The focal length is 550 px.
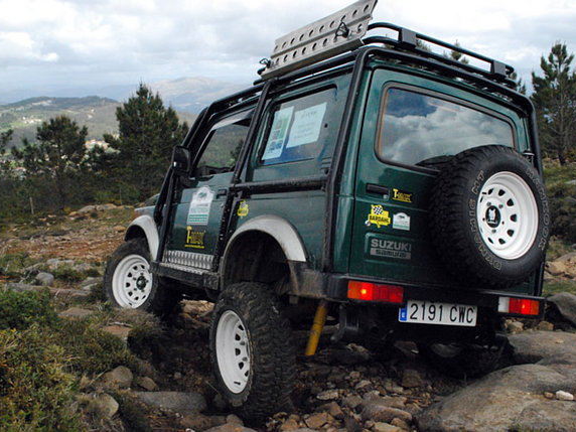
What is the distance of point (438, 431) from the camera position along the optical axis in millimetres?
3040

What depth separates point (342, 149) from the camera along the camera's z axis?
3088mm

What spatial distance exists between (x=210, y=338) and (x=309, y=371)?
1020mm

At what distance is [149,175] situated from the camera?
32288mm

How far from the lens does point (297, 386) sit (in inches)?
165

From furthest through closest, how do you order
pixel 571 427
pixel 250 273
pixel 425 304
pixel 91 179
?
pixel 91 179 > pixel 250 273 > pixel 425 304 > pixel 571 427

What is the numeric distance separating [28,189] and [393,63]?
1322 inches

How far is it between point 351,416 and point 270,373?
2.08 feet

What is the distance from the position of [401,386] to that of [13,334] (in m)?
2.76

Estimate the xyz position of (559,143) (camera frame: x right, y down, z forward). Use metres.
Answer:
(10.94, -2.92, 22.42)

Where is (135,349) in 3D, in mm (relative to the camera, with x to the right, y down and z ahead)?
(-1291, 1133, 4666)

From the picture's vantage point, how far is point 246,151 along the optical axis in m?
4.10

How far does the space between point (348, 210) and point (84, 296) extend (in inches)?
181

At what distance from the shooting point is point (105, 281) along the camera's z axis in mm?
6010

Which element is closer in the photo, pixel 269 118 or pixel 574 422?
pixel 574 422

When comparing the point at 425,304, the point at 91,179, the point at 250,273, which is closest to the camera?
the point at 425,304

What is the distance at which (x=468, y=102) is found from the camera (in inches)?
146

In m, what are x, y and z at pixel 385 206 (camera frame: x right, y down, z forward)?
(0.55, -0.05, 3.15)

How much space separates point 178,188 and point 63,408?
111 inches

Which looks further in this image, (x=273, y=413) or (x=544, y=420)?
(x=273, y=413)

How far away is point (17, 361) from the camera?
112 inches

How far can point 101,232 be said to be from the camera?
724 inches

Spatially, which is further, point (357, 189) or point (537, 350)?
point (537, 350)
